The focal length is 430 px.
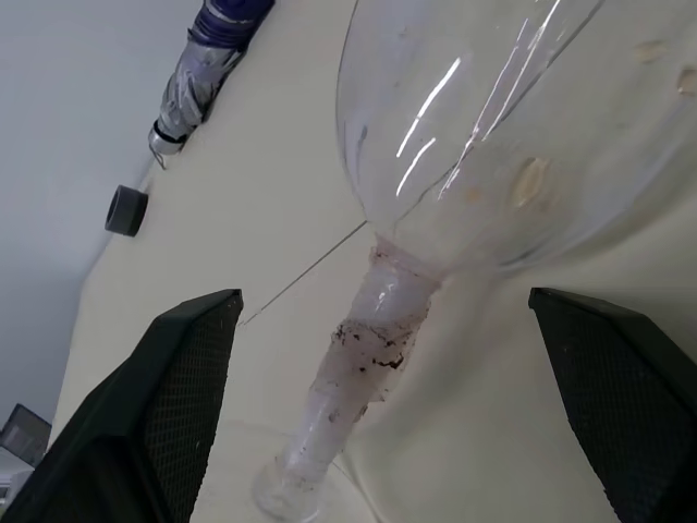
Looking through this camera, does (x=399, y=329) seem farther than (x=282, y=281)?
No

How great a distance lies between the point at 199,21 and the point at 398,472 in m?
0.396

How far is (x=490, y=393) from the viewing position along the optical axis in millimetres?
111

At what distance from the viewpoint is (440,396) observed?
12.4cm

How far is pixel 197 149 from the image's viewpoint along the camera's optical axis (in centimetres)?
43.6

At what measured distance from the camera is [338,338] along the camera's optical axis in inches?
4.25

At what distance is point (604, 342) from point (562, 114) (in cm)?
6.2

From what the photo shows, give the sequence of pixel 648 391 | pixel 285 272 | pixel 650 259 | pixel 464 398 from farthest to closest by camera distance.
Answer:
pixel 285 272 > pixel 464 398 > pixel 650 259 > pixel 648 391

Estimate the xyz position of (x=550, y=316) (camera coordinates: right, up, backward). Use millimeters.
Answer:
(44, -11, -90)

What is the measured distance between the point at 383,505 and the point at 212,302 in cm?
9.1

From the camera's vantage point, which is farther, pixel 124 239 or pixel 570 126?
pixel 124 239

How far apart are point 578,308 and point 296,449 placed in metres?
0.079

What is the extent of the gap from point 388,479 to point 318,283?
9.1 cm

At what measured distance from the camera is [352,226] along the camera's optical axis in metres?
0.189

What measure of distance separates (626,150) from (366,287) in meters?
0.067

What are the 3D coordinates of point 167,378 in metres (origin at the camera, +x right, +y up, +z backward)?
(-0.026, -0.017, -0.062)

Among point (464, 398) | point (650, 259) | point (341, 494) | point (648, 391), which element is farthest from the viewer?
point (341, 494)

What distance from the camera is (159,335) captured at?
0.233ft

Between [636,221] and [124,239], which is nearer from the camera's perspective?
[636,221]

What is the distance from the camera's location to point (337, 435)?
0.110 metres

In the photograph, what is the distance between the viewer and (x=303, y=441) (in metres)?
0.114

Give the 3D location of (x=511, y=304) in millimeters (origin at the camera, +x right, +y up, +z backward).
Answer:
(44, -11, -111)

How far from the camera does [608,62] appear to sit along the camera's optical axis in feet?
0.348
